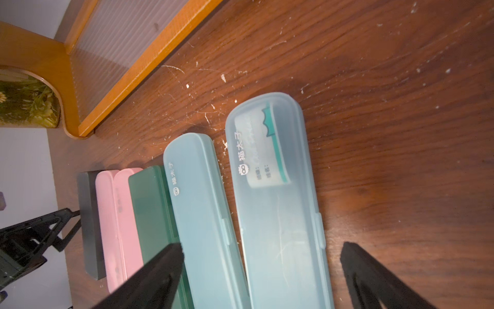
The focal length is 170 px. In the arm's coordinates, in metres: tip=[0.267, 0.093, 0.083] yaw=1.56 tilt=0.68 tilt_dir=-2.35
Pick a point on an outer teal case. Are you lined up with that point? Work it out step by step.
Outer teal case: pixel (278, 200)
Where the gripper would land if lowered vertically: (288, 220)
Offset right in the image ≈ -0.009 m
Offset up in the image ≈ 0.014 m
Image right, in the arm's axes = (cos(yaw), sin(yaw)) = (cos(1.56), sin(1.56)) = (0.011, 1.000)
Image up, in the arm's axes = (-sin(yaw), cos(yaw)) = (-1.000, 0.011)
Move = offset right * image right + offset up * image up = -0.009 * (0.011, 1.000) + 0.014 * (-1.000, 0.011) = (-0.014, -0.009) m
Target = tip + move = (0.267, 0.093) + (-0.014, -0.009) = (0.253, 0.084) m
Distance to move = sqrt((-0.014)^2 + (-0.009)^2) = 0.017 m
Lined up (within 0.02 m)? 0.017 < 0.02, so yes
